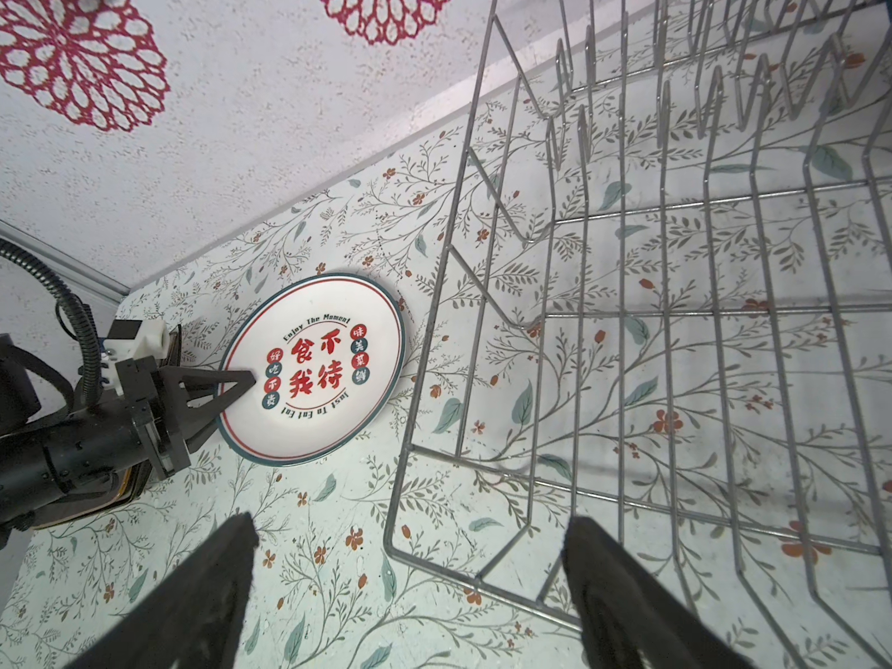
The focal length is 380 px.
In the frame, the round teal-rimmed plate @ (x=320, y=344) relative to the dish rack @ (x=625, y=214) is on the left.
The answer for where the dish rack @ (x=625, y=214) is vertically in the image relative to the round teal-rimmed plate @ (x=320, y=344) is up.
